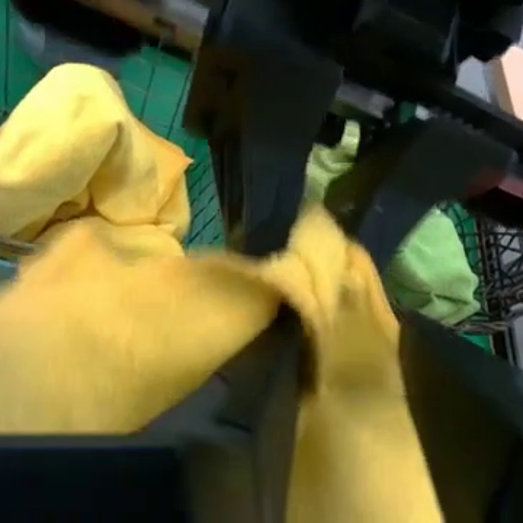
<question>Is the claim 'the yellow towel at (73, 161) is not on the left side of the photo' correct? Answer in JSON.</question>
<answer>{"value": "no"}</answer>
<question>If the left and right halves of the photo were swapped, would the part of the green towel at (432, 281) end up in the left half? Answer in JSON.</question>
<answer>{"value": "yes"}</answer>
